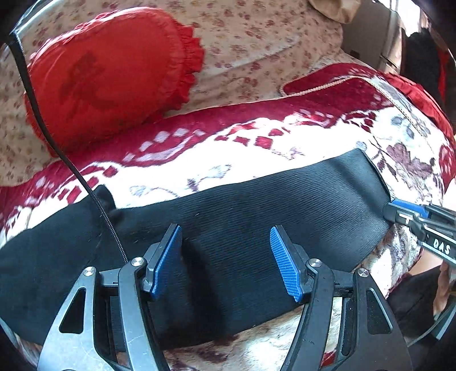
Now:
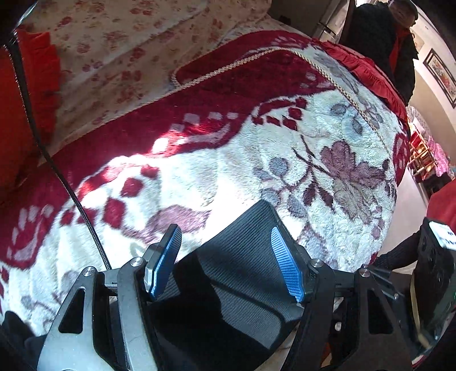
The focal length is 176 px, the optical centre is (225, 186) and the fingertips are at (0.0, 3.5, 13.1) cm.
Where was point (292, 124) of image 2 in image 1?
[367, 128]
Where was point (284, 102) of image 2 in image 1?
[361, 114]
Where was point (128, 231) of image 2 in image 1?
[276, 151]
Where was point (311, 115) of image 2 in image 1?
[379, 124]
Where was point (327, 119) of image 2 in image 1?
[390, 127]
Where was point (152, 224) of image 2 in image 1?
[293, 150]
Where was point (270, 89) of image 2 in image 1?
[351, 105]
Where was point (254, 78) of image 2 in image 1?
[340, 96]
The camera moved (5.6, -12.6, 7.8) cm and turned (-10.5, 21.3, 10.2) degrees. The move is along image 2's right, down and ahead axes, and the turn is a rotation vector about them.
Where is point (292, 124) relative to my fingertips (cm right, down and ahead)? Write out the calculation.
In image 1: (367, 128)
Lens distortion: too large to triangulate
Estimated depth: about 25.2 cm
Right of the camera: about 10.6 cm
Down from the camera: about -9.9 cm
From the fingertips = (right, down, depth) - fingertips = (10.6, -9.9, 25.2) - (0.0, 3.5, 13.1) = (10.6, -13.4, 12.1) cm
Would closing now pinch that exact spot? no
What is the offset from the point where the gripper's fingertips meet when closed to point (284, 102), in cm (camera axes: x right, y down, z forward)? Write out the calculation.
In image 1: (361, 114)
Lens distortion: too large to triangulate
Estimated depth: about 26.6 cm
Right of the camera: about 10.2 cm
Down from the camera: about -14.5 cm
From the fingertips = (right, down, depth) - fingertips = (10.2, -14.5, 26.6) - (0.0, 3.5, 13.1) = (10.2, -18.0, 13.5) cm
Would closing now pinch that exact spot? no
